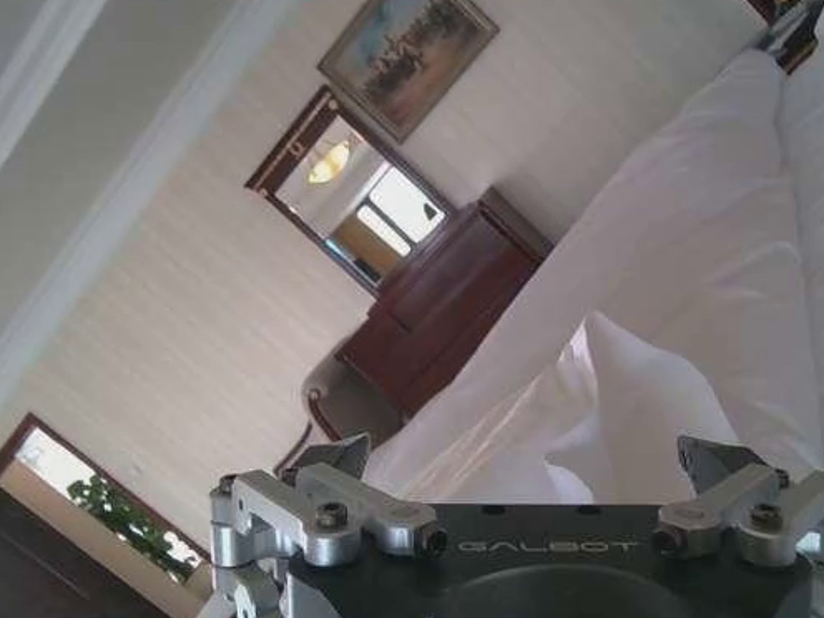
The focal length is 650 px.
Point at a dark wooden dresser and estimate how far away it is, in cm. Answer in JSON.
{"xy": [437, 306], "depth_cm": 323.4}
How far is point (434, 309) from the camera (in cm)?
324.1
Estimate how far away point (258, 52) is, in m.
3.402
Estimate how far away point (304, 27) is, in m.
3.341
